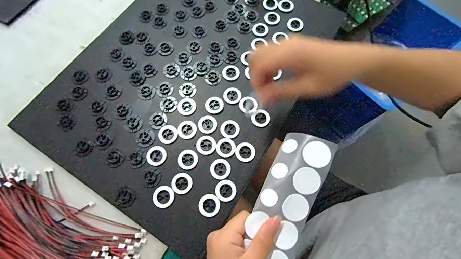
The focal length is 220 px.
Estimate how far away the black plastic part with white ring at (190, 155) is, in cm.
32.1
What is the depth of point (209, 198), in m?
0.30
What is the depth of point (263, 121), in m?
0.34
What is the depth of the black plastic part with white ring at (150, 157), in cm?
32.5
